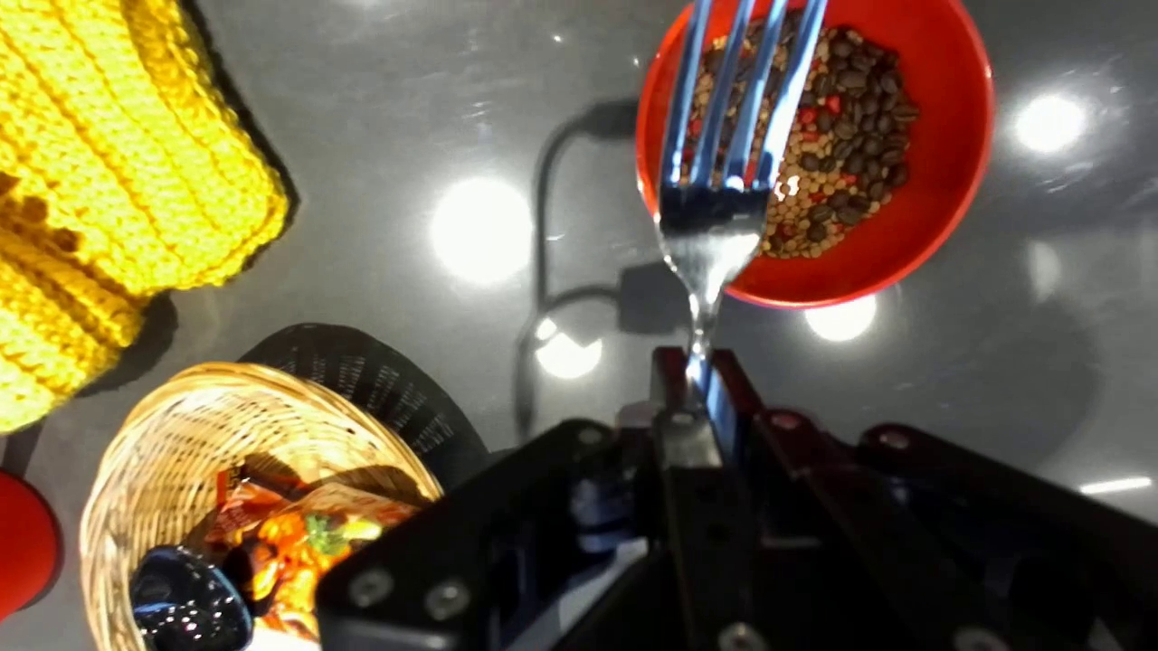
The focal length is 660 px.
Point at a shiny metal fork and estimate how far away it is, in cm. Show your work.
Pixel: (709, 220)
Edges: (659, 177), (766, 206)
Apparent span = √((766 - 659)² + (206 - 177)²) = 111 px
Real span ≈ 2.6 cm
Distance from the camera = focal length · real span / apparent span = 660 · 2.6 / 111 = 15.5 cm
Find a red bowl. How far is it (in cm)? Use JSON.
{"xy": [923, 28], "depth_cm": 26.2}
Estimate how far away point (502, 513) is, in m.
0.098
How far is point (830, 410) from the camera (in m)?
0.340
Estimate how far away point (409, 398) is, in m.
0.339
